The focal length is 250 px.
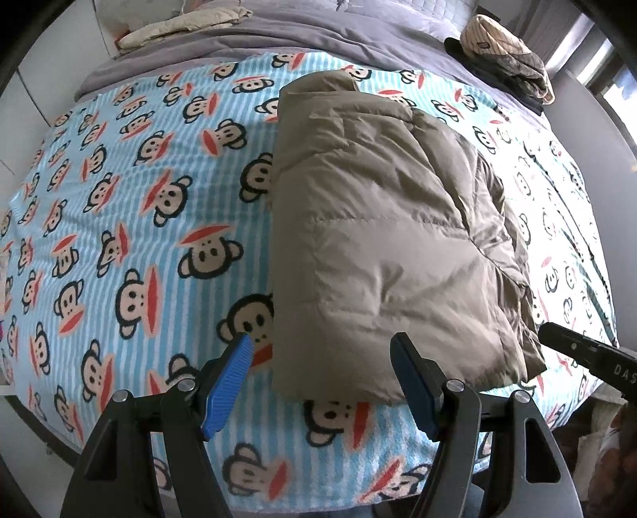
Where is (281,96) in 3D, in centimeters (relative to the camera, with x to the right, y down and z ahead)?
(-5.1, -22.7, 25.5)

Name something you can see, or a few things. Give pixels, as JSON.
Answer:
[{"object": "cream garment", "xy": [183, 24]}]

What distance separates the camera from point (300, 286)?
0.169 metres

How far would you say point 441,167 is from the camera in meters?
0.190

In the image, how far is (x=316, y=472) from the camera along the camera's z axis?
17.7cm

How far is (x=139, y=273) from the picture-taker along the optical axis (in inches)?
9.25

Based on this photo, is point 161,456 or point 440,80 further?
point 440,80

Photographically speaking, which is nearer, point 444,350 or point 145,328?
point 444,350

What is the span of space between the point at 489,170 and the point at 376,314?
220 mm

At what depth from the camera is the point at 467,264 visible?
0.173 metres

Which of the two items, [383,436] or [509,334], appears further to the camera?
[383,436]

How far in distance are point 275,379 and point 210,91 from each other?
1.624 ft

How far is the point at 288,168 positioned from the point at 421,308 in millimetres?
163

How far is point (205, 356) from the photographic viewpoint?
0.221m

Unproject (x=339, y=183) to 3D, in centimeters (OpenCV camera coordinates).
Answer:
(1.4, -6.9, 18.1)

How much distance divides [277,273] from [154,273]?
0.164m

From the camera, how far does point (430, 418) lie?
0.201 feet

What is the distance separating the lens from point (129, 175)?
0.277 metres
